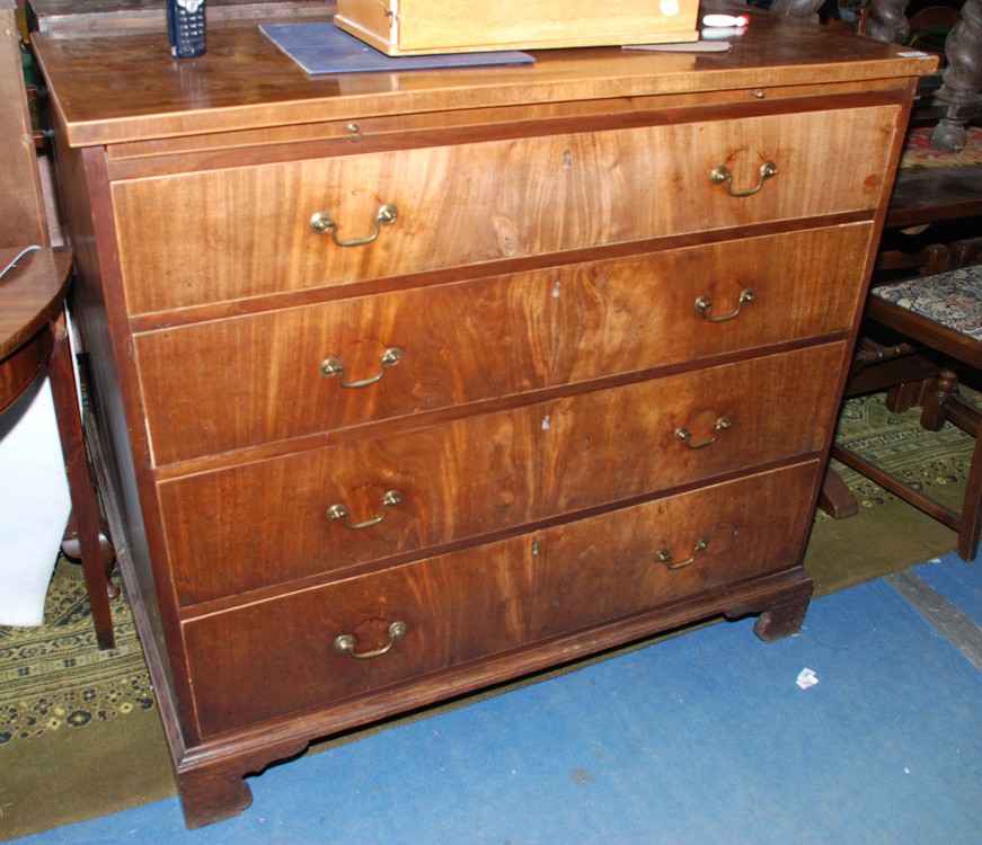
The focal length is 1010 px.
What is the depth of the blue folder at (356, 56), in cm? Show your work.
Opposite edges: (283, 52), (524, 52)
Real size ≈ 33.3 cm
Apparent size = 524 − 283 = 241 px
Depth = focal length × real size ÷ apparent size = 1010 × 33.3 ÷ 241 = 139.6 cm
